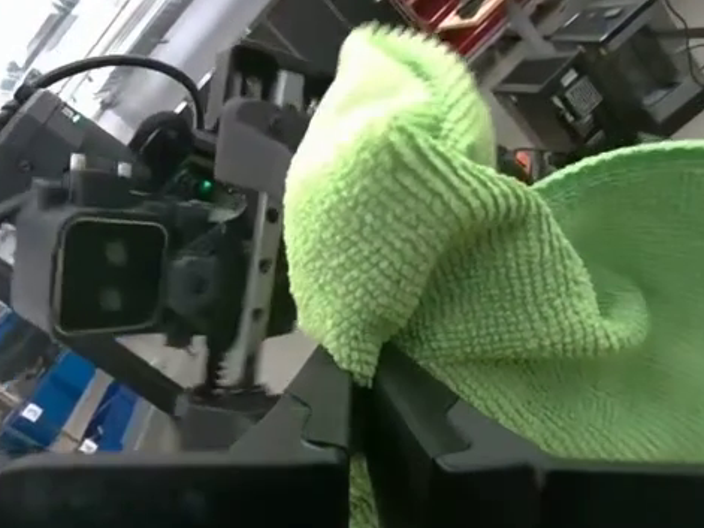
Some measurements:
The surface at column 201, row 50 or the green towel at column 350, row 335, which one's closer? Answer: the green towel at column 350, row 335
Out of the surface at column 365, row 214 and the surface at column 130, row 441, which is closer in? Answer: the surface at column 365, row 214
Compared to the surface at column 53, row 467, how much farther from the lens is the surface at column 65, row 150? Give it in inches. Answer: 6.8 inches
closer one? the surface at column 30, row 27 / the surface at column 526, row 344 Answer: the surface at column 526, row 344
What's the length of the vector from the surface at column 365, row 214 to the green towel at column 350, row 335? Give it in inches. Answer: 0.9 inches
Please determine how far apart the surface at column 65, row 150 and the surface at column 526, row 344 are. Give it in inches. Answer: 8.0 inches
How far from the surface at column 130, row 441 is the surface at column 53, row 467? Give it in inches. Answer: 172.7 inches
